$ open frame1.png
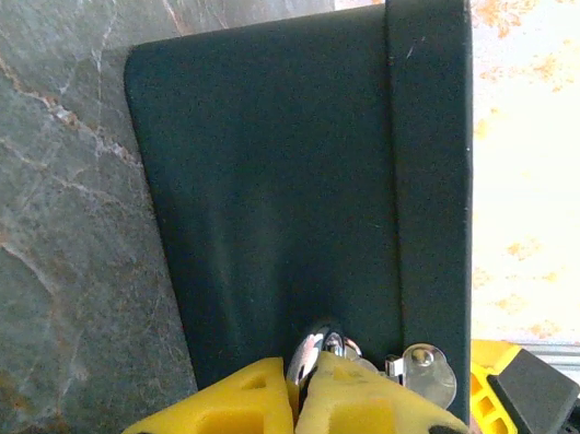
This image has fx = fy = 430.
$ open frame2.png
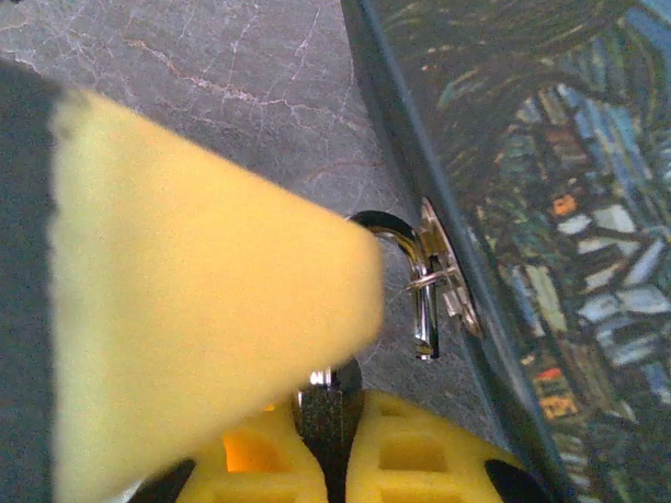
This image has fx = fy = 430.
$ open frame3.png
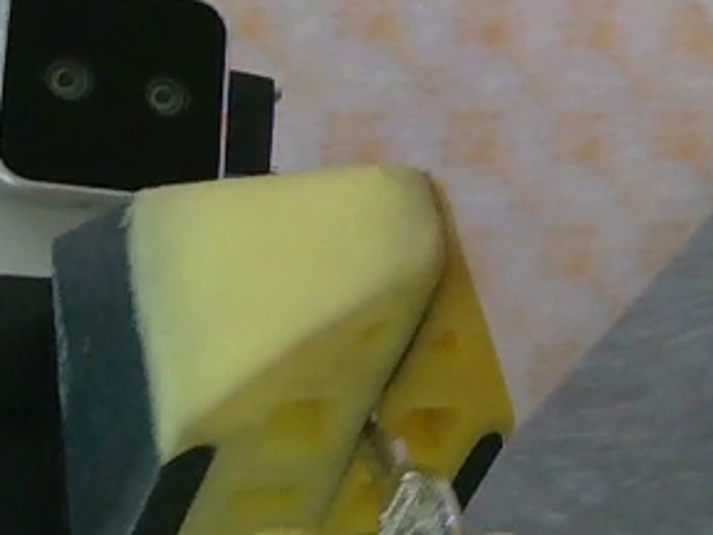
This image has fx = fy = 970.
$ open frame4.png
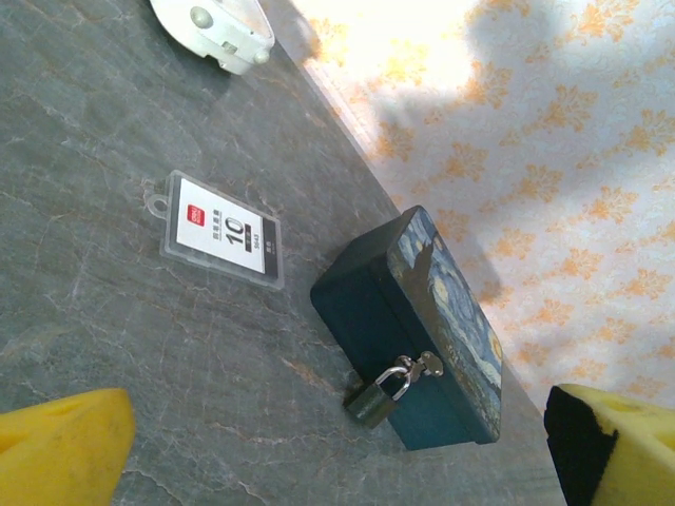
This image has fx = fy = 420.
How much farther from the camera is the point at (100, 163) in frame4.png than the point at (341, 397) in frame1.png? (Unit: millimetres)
150 mm
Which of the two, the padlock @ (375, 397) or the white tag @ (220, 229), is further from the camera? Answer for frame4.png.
the padlock
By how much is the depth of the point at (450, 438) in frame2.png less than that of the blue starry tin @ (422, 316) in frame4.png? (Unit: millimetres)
221 mm
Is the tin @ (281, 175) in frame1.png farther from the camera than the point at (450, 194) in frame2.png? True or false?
true
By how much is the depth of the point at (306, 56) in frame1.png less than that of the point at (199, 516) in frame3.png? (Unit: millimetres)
37 mm
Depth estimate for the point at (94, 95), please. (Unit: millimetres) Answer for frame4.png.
236 mm
